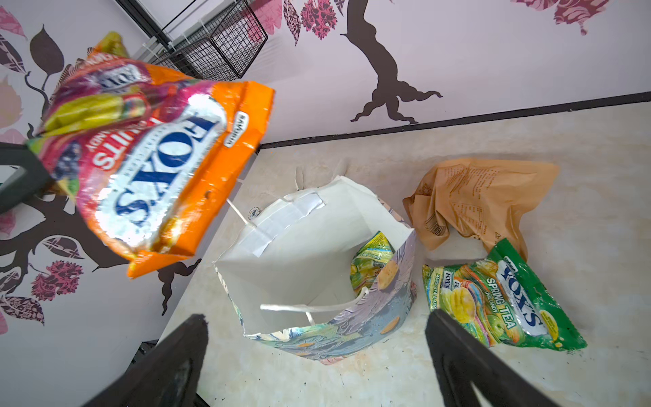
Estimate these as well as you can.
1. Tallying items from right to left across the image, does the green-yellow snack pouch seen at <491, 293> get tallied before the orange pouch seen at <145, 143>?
yes
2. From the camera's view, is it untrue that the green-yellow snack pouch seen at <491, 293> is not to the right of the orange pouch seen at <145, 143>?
yes
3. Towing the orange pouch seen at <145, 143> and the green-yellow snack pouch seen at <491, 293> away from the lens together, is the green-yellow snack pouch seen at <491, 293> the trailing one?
no
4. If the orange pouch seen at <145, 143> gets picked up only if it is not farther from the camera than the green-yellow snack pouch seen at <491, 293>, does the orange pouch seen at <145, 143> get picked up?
yes
